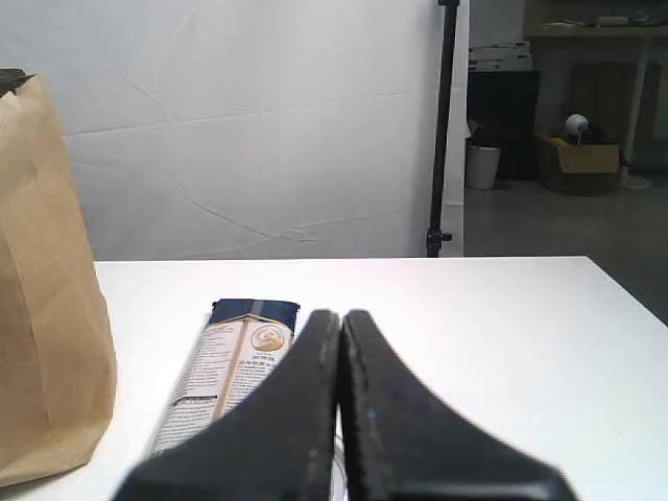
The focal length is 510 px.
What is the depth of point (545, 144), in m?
3.171
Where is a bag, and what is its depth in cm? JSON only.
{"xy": [47, 283], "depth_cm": 33.2}
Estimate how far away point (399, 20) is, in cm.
90.3
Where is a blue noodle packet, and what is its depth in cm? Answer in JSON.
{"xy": [225, 365], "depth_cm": 47.8}
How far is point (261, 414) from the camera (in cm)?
7.2
